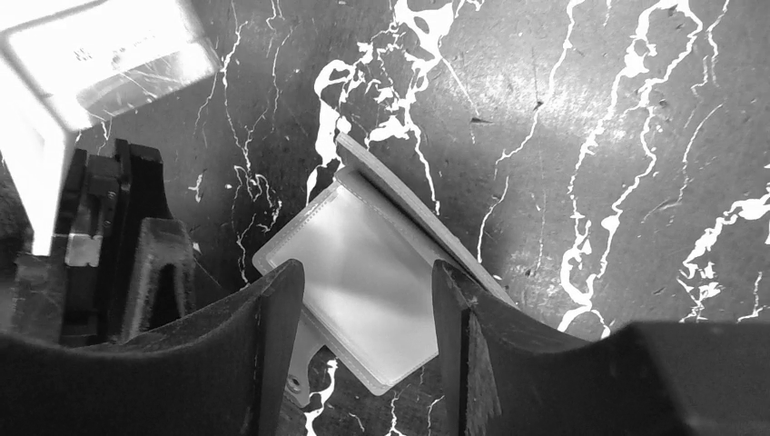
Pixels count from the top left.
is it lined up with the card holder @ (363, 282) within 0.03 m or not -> No
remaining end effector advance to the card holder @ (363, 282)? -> 0.024 m
